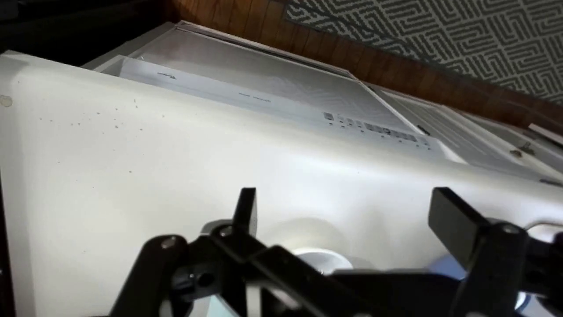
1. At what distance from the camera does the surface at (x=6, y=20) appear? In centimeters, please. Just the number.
32.9
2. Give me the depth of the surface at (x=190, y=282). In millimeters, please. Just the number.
111
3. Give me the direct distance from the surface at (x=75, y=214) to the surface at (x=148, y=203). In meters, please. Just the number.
0.090
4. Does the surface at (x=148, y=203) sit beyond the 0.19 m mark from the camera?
Yep
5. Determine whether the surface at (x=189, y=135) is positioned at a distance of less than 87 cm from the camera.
Yep
